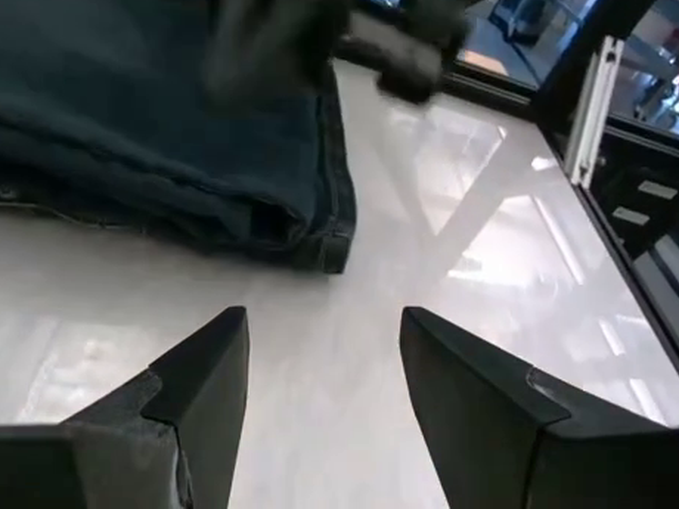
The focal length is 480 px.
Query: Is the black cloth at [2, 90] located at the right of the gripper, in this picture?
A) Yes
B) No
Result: B) No
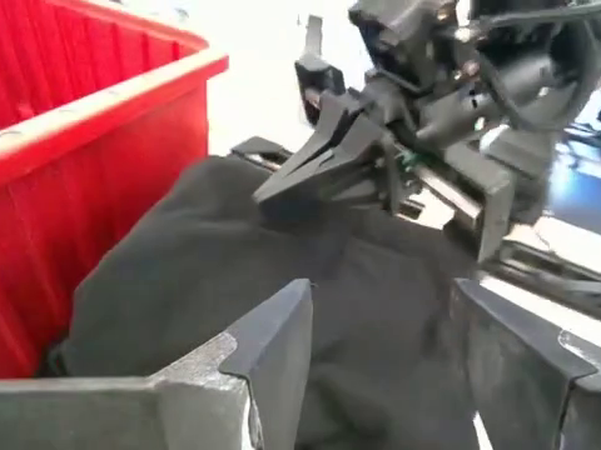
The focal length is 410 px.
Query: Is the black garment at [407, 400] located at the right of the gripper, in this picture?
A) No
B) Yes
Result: B) Yes
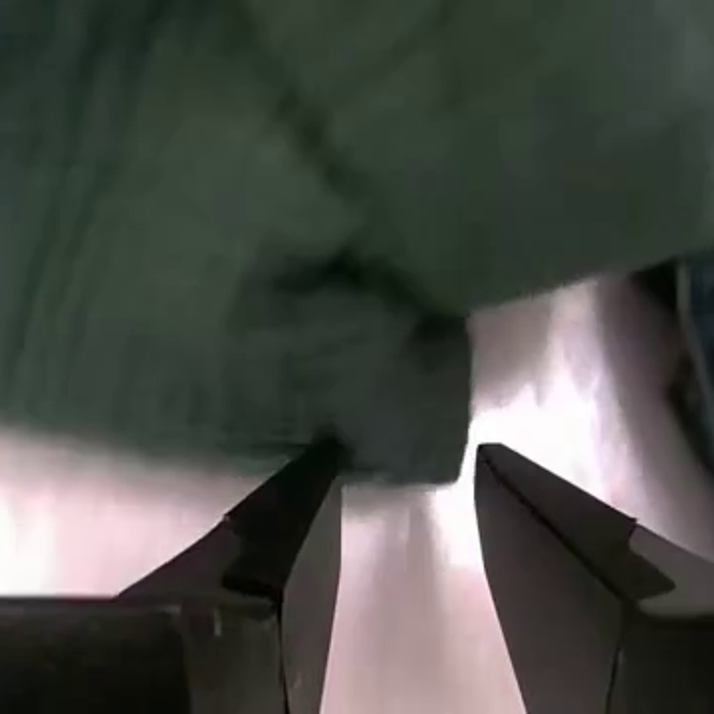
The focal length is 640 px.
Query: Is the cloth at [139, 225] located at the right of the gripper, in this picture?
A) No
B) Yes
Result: A) No
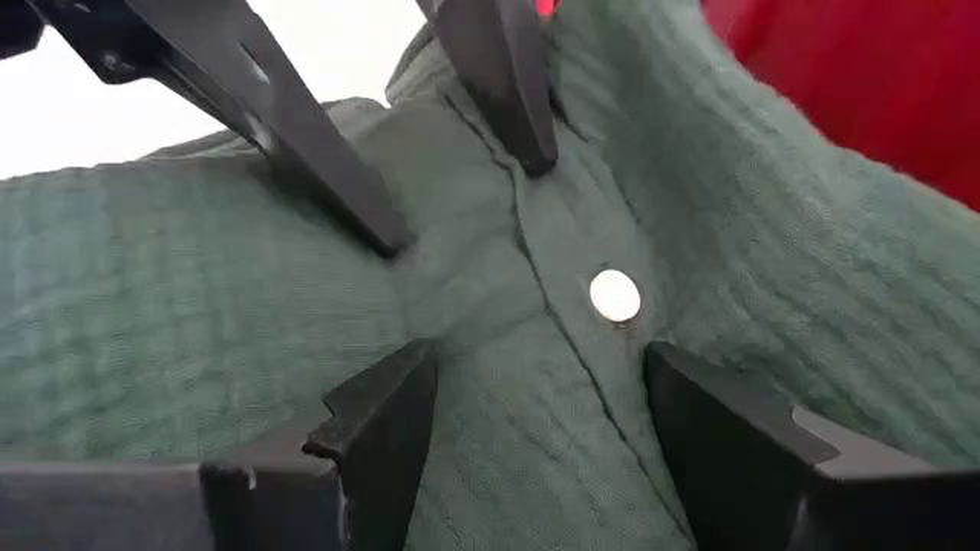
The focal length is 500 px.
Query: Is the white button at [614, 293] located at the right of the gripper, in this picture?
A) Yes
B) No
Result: A) Yes
